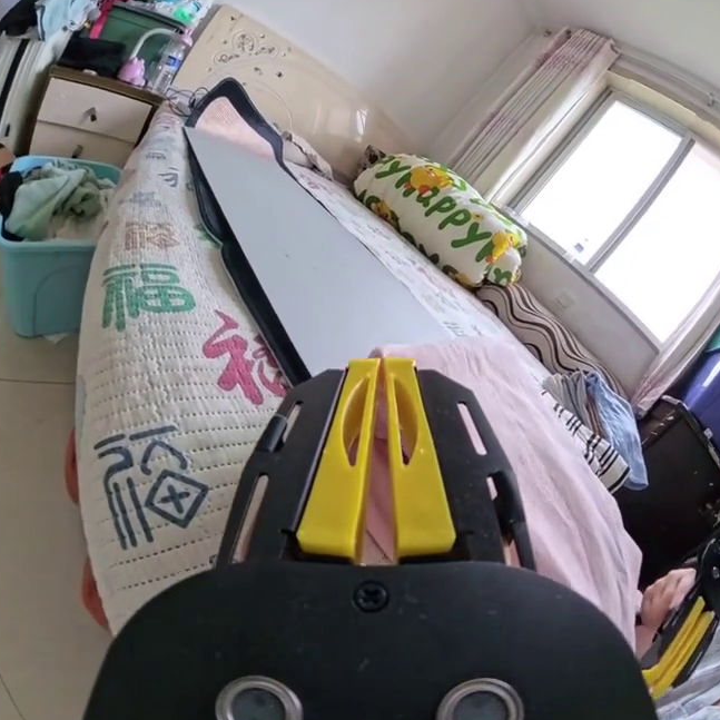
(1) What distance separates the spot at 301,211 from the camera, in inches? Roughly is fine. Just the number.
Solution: 36
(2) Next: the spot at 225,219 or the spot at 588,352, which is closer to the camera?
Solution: spot at 225,219
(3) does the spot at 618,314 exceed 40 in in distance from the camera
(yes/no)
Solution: Yes.
